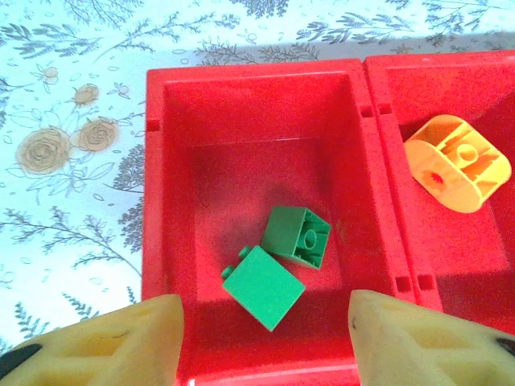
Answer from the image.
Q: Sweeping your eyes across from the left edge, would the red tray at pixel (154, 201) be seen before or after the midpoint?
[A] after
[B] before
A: [B] before
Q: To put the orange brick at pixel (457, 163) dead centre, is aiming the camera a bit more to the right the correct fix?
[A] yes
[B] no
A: [A] yes
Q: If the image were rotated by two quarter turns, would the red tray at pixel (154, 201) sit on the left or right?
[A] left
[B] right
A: [B] right
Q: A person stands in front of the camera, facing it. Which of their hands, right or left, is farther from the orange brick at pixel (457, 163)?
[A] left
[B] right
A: [B] right
